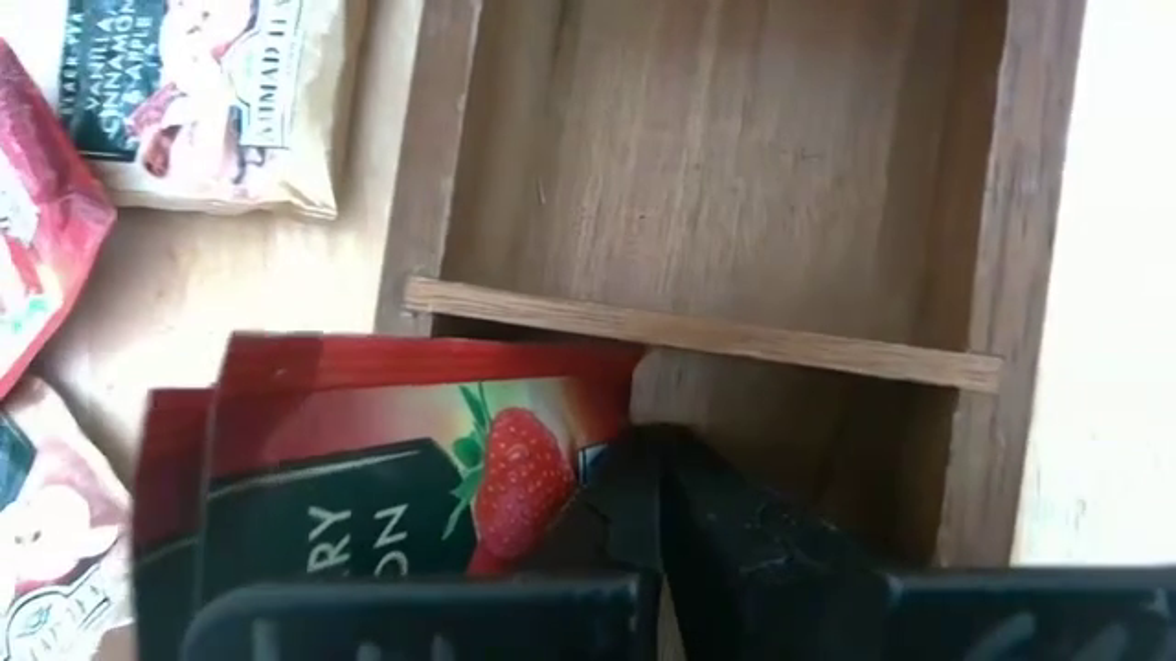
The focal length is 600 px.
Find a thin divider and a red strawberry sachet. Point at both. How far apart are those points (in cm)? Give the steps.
Thin divider: at (697, 333), depth ≈ 8.2 cm
Red strawberry sachet: at (395, 469), depth ≈ 6.3 cm
Difference across the image ≈ 3.8 cm
Depth difference = 8.2 - 6.3 = 1.9 cm
Straight-line distance = sqrt(difference across the image^2 + depth difference^2) = sqrt(3.8^2 + 1.9^2) = 4.2 cm
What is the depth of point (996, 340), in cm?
8.3
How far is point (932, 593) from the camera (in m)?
0.034
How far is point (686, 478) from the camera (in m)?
0.081
